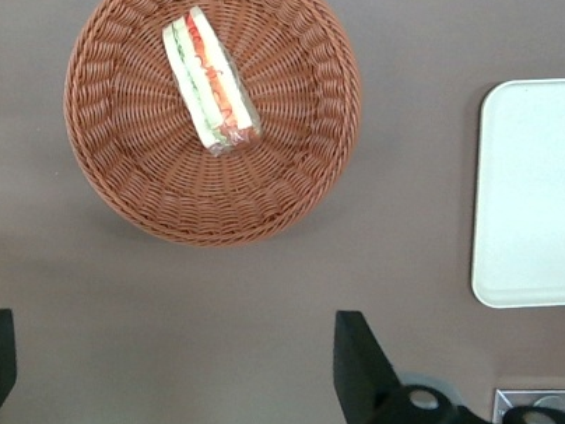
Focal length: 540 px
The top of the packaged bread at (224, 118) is 13.1 centimetres above the work surface.
